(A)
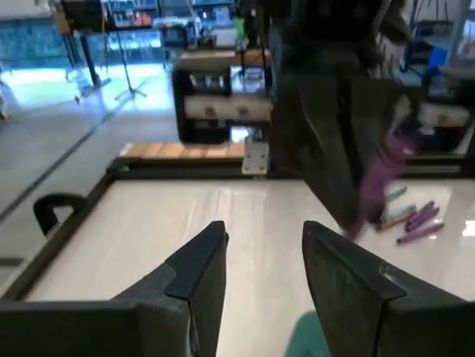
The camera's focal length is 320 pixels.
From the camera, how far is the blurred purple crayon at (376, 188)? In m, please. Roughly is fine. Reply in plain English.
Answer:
Somewhere near 0.13 m.
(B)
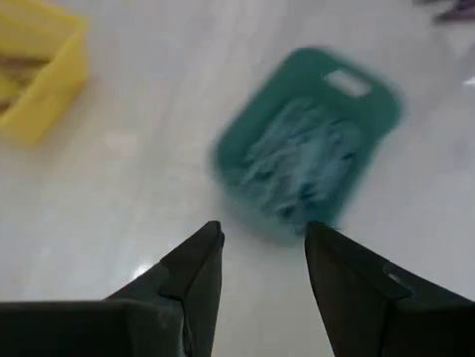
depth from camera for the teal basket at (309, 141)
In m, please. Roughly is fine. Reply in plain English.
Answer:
Looks like 0.29 m.
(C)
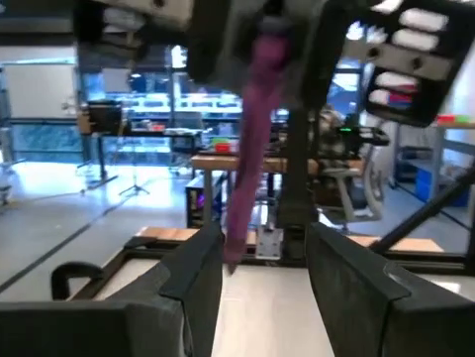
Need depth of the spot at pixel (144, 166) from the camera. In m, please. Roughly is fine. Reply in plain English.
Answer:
Roughly 4.22 m.
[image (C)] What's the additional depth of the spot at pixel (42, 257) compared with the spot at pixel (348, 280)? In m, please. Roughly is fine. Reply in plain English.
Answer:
The spot at pixel (42, 257) sits 2.22 m further back.
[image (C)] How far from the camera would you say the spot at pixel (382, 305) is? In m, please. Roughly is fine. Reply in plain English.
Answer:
It's 0.06 m away.
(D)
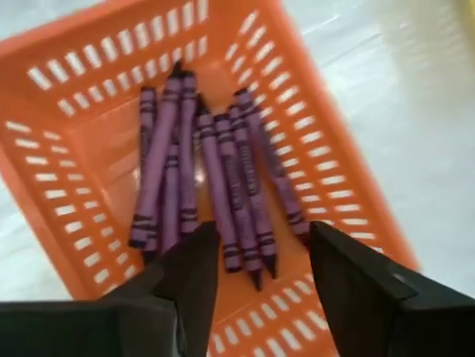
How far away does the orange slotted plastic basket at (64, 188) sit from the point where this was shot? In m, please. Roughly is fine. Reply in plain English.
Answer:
It's 0.13 m away.
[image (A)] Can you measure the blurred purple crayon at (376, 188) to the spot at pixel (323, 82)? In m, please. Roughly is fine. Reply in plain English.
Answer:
Around 0.08 m.
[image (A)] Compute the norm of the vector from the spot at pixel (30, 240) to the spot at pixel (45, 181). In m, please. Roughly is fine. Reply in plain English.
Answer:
roughly 0.69 m
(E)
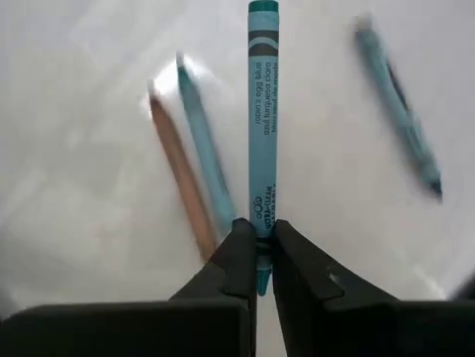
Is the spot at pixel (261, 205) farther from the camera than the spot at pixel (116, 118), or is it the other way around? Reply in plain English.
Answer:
The spot at pixel (116, 118) is the farther one.
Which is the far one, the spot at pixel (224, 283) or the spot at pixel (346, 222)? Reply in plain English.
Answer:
It would be the spot at pixel (346, 222).
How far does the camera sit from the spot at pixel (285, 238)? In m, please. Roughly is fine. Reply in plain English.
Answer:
Looks like 0.09 m.
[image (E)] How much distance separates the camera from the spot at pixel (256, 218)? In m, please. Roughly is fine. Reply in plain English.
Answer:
Somewhere near 0.10 m.
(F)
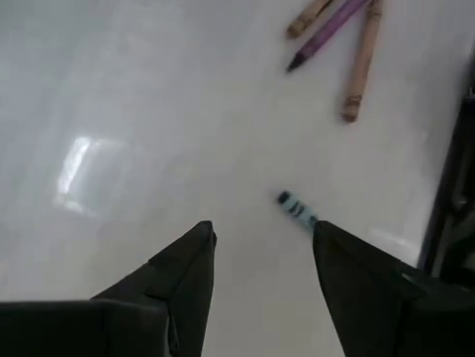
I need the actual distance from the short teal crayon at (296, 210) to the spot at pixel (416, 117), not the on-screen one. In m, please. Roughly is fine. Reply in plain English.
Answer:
Roughly 0.11 m in a straight line.
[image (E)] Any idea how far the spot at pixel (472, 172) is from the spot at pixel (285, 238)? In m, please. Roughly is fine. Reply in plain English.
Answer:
~0.11 m
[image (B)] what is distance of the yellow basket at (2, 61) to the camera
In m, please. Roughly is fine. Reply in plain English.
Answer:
Close to 0.30 m.
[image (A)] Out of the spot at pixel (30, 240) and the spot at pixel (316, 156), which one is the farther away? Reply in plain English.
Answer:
The spot at pixel (30, 240) is the farther one.
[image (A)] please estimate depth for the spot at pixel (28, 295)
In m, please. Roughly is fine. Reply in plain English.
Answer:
0.45 m from the camera.
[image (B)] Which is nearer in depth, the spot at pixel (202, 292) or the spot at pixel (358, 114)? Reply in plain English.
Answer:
Should be the spot at pixel (202, 292).
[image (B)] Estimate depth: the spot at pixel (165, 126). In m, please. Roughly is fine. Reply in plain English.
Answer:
Around 0.30 m.
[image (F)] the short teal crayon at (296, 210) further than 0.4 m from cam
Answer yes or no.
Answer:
no
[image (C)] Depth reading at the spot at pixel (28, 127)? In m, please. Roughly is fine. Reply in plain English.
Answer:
I'd say 4.18 m.
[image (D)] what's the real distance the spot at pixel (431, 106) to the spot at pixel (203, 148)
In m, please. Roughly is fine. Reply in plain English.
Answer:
Just about 0.15 m.
